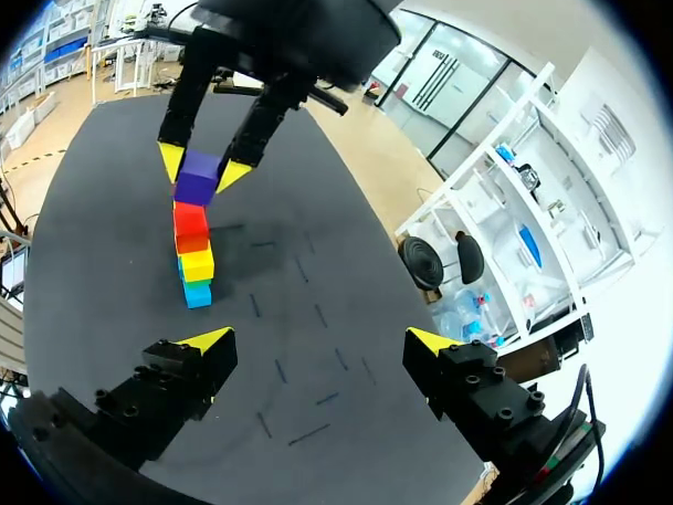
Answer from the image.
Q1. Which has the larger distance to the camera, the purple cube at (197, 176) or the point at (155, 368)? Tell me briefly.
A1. the purple cube at (197, 176)

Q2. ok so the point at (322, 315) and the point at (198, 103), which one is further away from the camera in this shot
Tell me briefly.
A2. The point at (322, 315) is further away.

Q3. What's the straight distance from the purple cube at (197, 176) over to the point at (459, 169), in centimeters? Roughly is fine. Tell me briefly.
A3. Somewhere around 145 centimetres.

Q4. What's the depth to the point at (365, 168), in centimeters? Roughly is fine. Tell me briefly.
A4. Roughly 204 centimetres.

